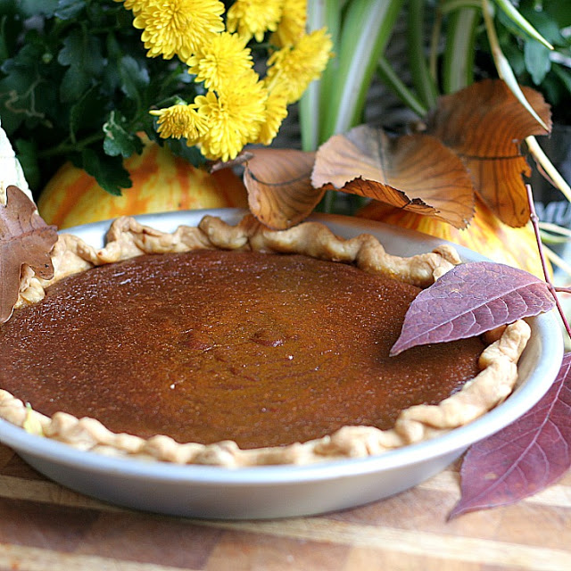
### Which object has the greater depth, the purple-red leaf seen at (x=471, y=304) or the yellow chrysanthemum flower seen at (x=232, y=117)? Return JSON.
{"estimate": "yellow chrysanthemum flower"}

### Depth difference? the dried brown leaf seen at (x=397, y=173) vs. the spot at (x=336, y=475). In m, please. Return JSON.
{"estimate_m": 0.185}

### How far is the orange pumpkin seen at (x=144, y=192) from me, looking through this camera? In m, please. Return JSON.
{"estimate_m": 0.613}

### What's the range from the camera to the spot at (x=302, y=335)? In m, please. Return JSON.
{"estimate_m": 0.488}

### What's the 3D distance the yellow chrysanthemum flower seen at (x=232, y=117) to the dried brown leaf seen at (x=397, y=173)? In m, please. Return JSON.
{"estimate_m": 0.091}

### How far is the spot at (x=357, y=100) from me, looking through this camera? In m, please. Return JSON.
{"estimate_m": 0.666}

